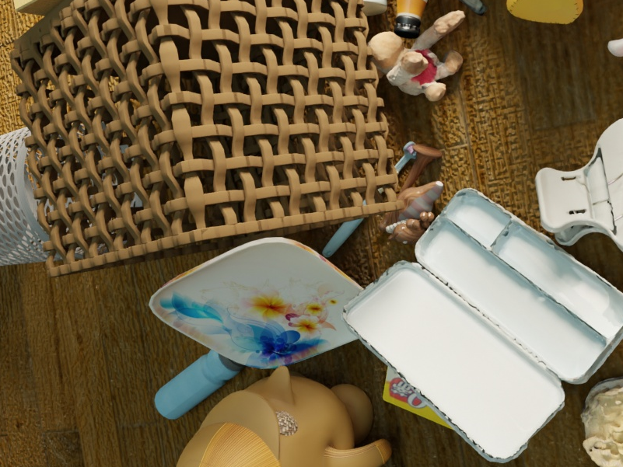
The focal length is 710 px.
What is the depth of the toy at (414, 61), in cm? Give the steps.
Opposite edges: (372, 57), (462, 57)
True size ≈ 8.7 cm
Apparent size = 462 - 372 = 90 px
Depth = focal length * true size / apparent size = 710 * 8.7 / 90 = 68.6 cm
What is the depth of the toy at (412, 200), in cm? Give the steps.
Opposite edges: (436, 148), (398, 241)
True size ≈ 9.9 cm
Apparent size = sqrt((436 - 398)^2 + (241 - 148)^2) = 100 px
Depth = focal length * true size / apparent size = 710 * 9.9 / 100 = 70.3 cm
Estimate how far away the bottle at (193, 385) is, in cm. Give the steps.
Opposite edges: (159, 412), (228, 359)
True size ≈ 9.9 cm
Apparent size = sqrt((228 - 159)^2 + (412 - 359)^2) = 87 px
Depth = focal length * true size / apparent size = 710 * 9.9 / 87 = 80.8 cm
